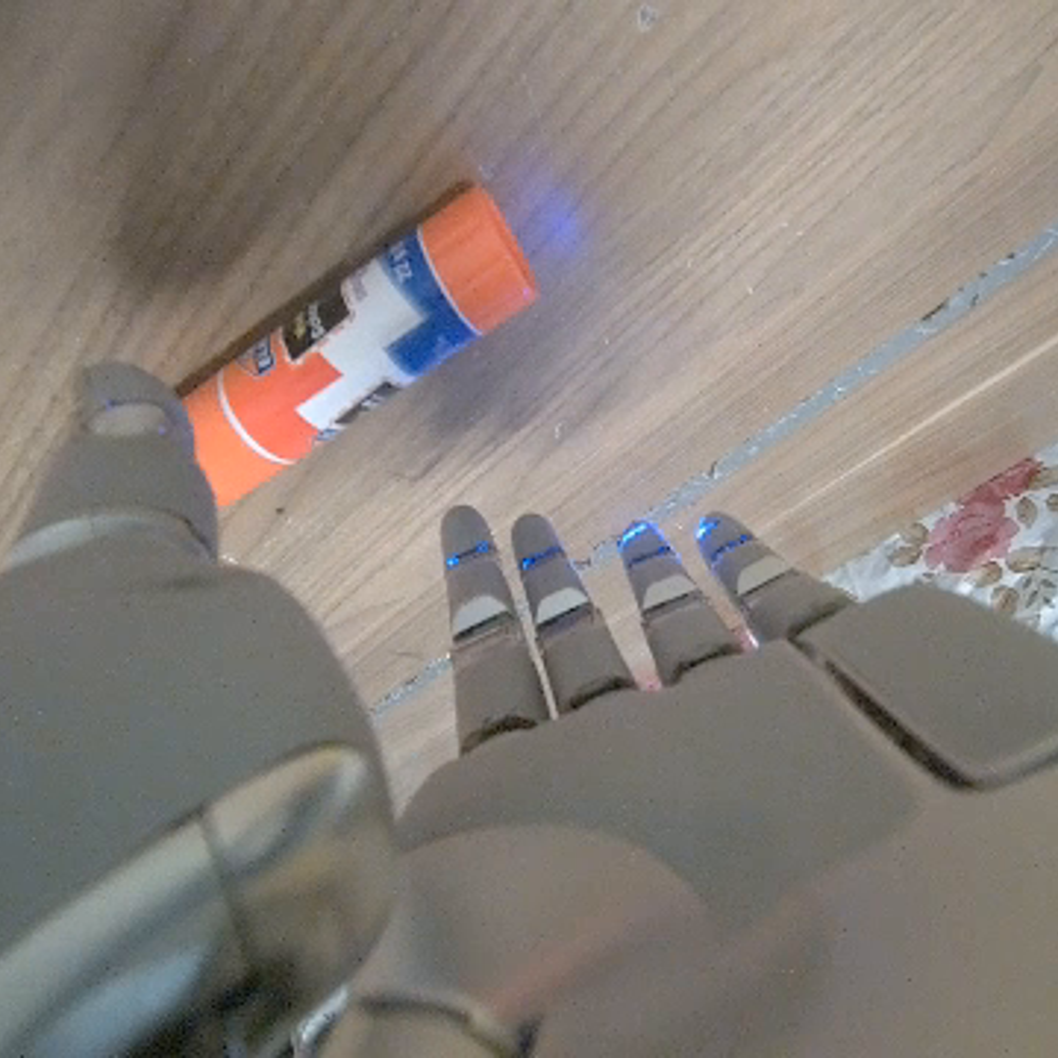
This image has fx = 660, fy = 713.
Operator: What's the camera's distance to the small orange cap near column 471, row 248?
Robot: 14.9 centimeters
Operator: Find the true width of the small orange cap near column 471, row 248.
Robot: 2.0 centimeters
